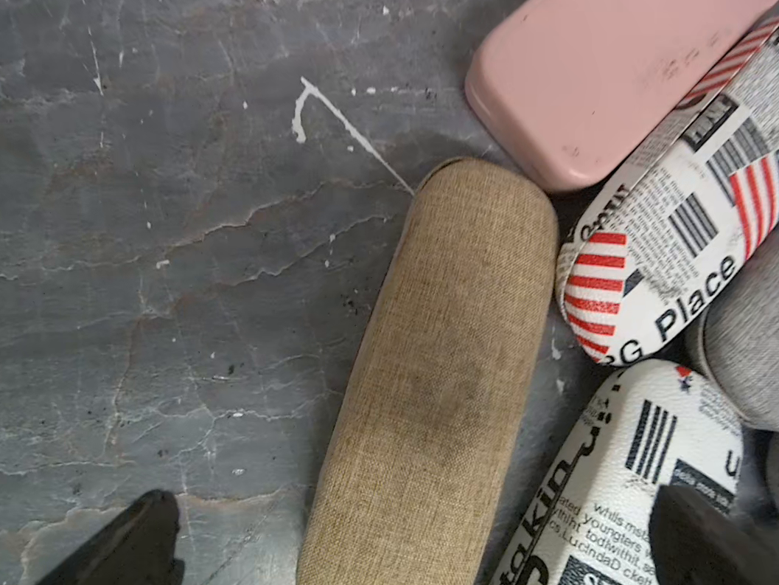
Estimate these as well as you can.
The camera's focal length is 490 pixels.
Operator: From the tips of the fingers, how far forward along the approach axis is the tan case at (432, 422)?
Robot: 5.9 cm
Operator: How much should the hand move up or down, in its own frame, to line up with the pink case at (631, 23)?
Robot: 7.3 cm up
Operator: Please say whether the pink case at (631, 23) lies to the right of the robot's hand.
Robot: yes
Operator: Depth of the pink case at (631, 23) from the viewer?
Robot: 20.1 cm
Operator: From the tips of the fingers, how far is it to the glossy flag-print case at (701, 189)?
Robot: 15.6 cm
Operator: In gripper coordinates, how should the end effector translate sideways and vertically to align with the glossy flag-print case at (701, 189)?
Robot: 10.6 cm to the right, then 2.2 cm up
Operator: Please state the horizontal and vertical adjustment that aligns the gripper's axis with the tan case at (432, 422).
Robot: 0.5 cm to the right, then 3.4 cm down
